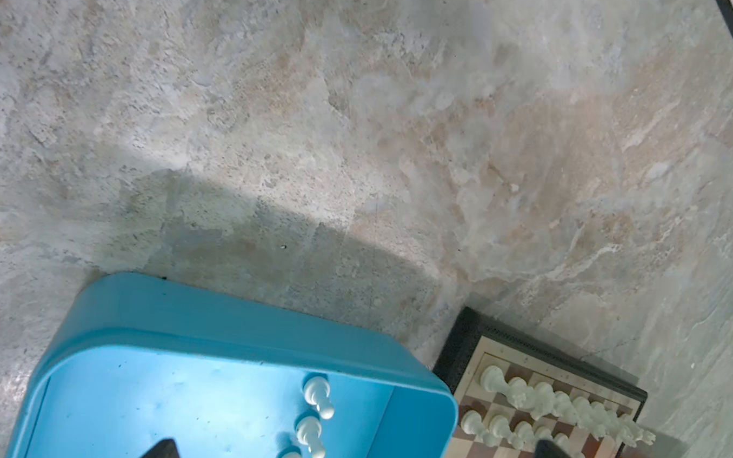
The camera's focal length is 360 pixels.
less depth (point 420,64 vs point 15,122) = point 15,122
depth order point 448,359 vs point 666,134 - farther = point 666,134
viewer distance to point 262,1 (millimeters) = 166
point 516,92 depth (millimeters) = 243
point 729,119 range from camera (millimeters) = 370
line length point 729,119 to point 516,92 (millimeters) = 285
point 420,64–point 448,359 distance (millimeters) = 177
